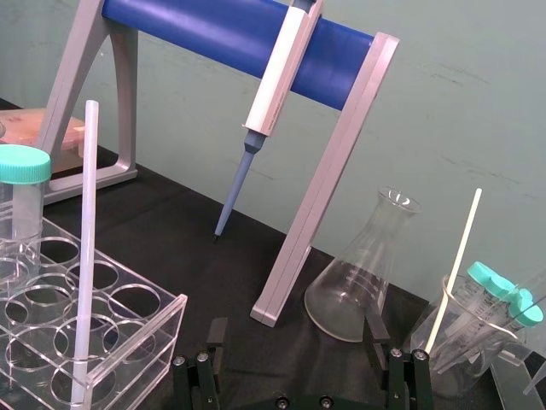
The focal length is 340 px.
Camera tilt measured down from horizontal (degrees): 24
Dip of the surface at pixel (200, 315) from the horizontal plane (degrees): 0
